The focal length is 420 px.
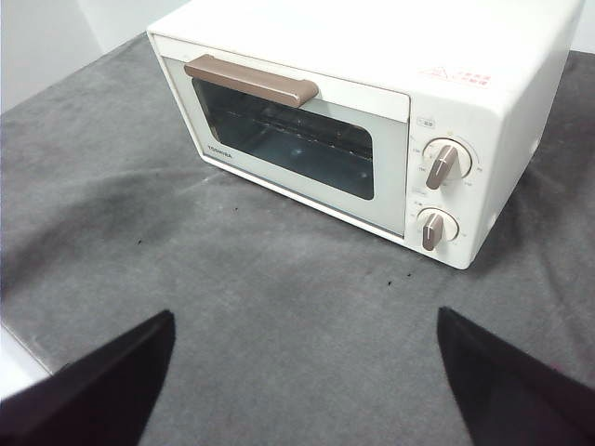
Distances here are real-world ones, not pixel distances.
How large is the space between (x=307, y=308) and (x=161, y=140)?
387 millimetres

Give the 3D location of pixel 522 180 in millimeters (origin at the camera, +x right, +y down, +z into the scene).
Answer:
(254, -48, 492)

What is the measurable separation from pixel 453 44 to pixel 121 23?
4.358 ft

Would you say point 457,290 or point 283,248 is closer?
point 457,290

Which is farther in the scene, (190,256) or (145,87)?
(145,87)

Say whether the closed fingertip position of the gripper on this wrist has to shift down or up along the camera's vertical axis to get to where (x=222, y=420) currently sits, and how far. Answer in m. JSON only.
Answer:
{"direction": "down", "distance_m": 0.140}

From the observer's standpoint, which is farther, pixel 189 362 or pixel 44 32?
pixel 44 32

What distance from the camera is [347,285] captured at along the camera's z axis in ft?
1.416

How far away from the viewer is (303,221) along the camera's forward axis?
50.0cm

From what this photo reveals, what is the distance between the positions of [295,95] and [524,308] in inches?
11.14

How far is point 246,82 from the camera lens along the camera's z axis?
358 millimetres

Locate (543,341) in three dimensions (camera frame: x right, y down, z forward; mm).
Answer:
(208, 104, 367)

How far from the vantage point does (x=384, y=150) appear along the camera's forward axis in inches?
13.79

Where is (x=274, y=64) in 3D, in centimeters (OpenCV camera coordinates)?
(-2.6, -13.4, 35.8)

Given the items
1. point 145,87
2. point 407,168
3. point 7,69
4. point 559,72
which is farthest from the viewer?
point 7,69

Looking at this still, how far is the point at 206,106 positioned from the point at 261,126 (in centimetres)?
9.5

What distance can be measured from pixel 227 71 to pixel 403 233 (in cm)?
22.5

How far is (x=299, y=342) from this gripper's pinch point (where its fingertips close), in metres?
0.287

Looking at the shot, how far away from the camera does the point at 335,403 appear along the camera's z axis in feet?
1.167

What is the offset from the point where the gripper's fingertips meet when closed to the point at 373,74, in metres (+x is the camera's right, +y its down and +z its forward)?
(0.050, -0.139, 0.189)

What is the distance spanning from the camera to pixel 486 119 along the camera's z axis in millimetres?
274

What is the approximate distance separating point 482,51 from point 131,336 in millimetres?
311

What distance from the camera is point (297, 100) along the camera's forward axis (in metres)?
0.336

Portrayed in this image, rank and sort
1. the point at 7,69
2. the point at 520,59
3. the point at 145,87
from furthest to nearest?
the point at 7,69 → the point at 145,87 → the point at 520,59

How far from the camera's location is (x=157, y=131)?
0.671 meters

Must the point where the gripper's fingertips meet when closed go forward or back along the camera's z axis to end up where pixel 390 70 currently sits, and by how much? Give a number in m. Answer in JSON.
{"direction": "forward", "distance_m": 0.189}

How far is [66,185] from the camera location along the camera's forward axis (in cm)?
60.9
